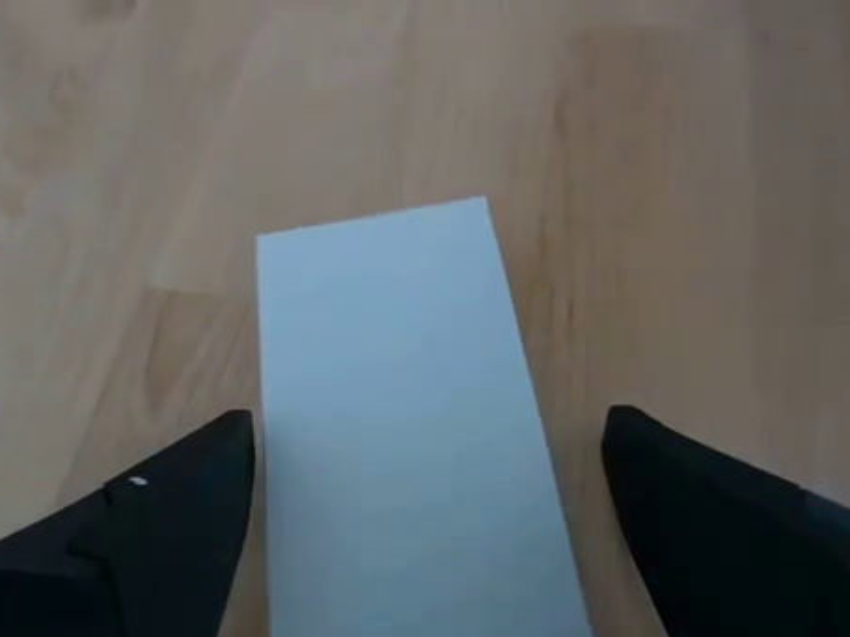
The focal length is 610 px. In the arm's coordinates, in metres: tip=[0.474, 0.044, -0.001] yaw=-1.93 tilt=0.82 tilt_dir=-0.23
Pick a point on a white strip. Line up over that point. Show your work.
White strip: at (422, 557)
Going straight down, the gripper lands at: (427, 441)
Error right in the image ≈ -0.002 m
Error up in the image ≈ -0.021 m
Image right, in the arm's axes = (cos(yaw), sin(yaw)) = (cos(-1.93), sin(-1.93)) = (-0.352, -0.936)
Image up, in the arm's axes = (-sin(yaw), cos(yaw)) = (0.936, -0.352)
Move = error right × image right + error up × image up = -0.002 × (-0.352, -0.936) + (-0.021) × (0.936, -0.352) = (-0.019, 0.009) m
Goal = tip + move = (0.474, 0.044) + (-0.019, 0.009) = (0.455, 0.053) m
Length of the move = √((-0.019)² + 0.009²) = 0.021 m
Lined up before moving (within 0.02 m)? 0.021 ≥ 0.02, so no
